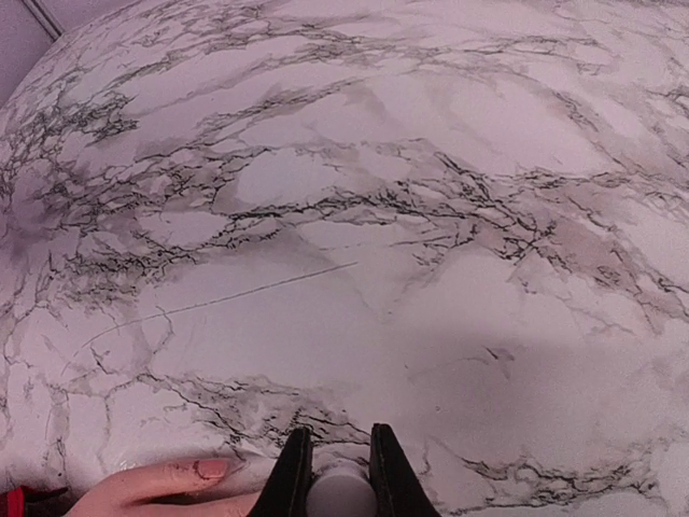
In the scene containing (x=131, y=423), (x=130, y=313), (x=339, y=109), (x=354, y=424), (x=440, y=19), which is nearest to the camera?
(x=354, y=424)

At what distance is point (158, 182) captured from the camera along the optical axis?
0.25 metres

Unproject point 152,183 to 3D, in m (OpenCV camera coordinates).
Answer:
(-0.134, -0.052, 0.247)

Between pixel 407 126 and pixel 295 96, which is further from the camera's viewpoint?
pixel 295 96

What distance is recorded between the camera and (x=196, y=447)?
0.530 feet

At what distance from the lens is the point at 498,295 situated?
163mm

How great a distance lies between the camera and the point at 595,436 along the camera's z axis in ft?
0.41

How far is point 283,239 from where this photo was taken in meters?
0.20

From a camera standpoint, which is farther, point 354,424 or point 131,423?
point 131,423

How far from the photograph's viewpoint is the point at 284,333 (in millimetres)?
178

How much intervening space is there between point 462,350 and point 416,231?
0.07 meters

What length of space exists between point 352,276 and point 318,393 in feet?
0.20

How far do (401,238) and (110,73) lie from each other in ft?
1.36

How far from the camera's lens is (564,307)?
153 mm

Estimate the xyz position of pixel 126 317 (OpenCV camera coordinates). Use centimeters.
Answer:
(-13.0, 3.8, 20.3)

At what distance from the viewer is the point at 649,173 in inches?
6.59

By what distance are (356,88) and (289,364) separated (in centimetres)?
18.5

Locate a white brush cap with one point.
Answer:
(339,495)
